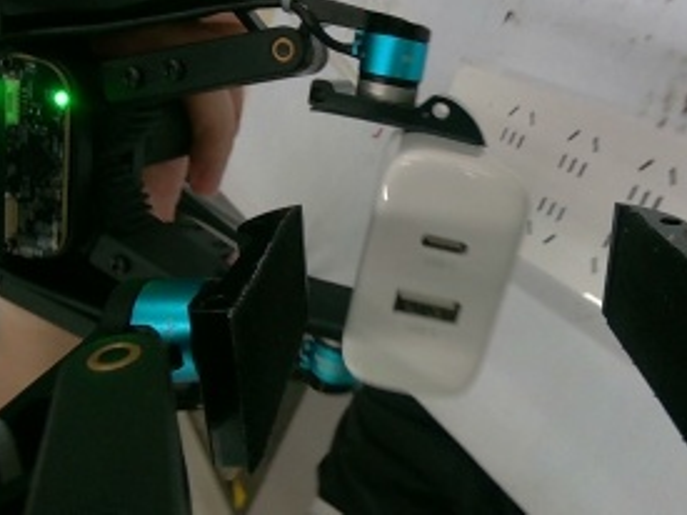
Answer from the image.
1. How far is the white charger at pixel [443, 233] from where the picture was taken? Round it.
13 centimeters
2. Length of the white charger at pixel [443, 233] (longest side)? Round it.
6 centimeters
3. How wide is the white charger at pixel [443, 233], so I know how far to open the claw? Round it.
3 centimeters
